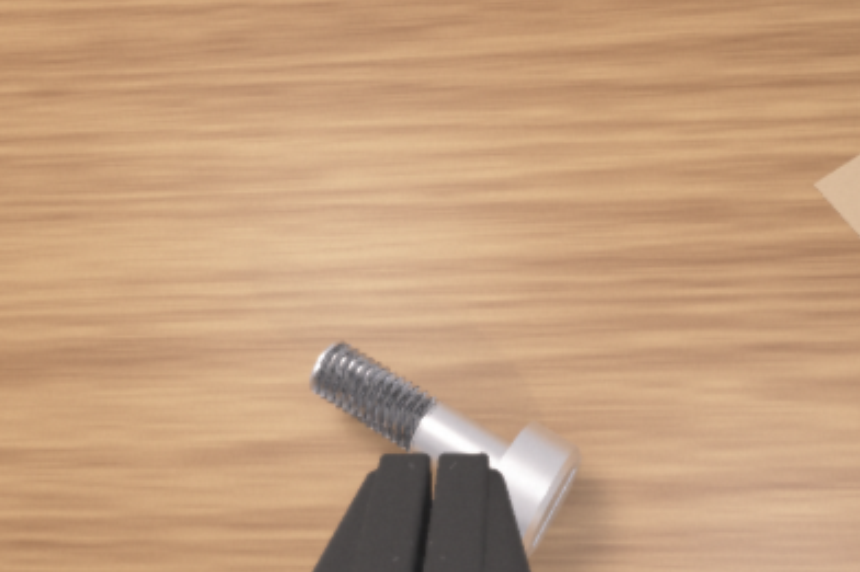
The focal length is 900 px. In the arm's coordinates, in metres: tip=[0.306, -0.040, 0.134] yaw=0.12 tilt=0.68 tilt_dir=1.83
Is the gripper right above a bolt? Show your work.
Bolt: pixel (446, 428)
Going straight down, the gripper lands at: (524, 564)
Error right in the image ≈ -0.017 m
Error up in the image ≈ 0.030 m
Image right, in the arm's axes = (cos(yaw), sin(yaw)) = (cos(0.12), sin(0.12)) = (0.993, 0.120)
Image up, in the arm's axes = (-sin(yaw), cos(yaw)) = (-0.120, 0.993)
Move = error right × image right + error up × image up = -0.017 × (0.993, 0.120) + 0.030 × (-0.120, 0.993) = (-0.020, 0.028) m
Target = tip + move = (0.306, -0.040) + (-0.020, 0.028) = (0.286, -0.012) m
Length of the move = √((-0.020)² + 0.028²) = 0.034 m
Lined up (within 0.02 m)? 0.034 ≥ 0.02, so no
